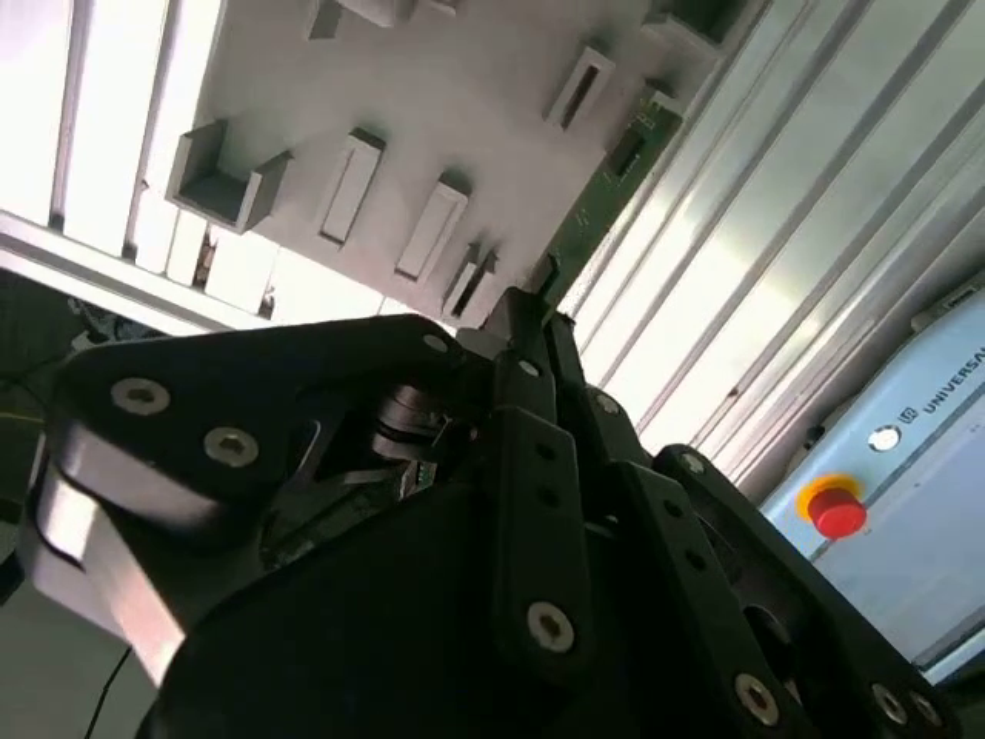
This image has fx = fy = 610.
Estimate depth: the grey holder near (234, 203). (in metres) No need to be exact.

0.30 metres

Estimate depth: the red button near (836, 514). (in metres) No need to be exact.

0.35 metres

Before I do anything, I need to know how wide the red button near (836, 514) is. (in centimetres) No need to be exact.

3 centimetres

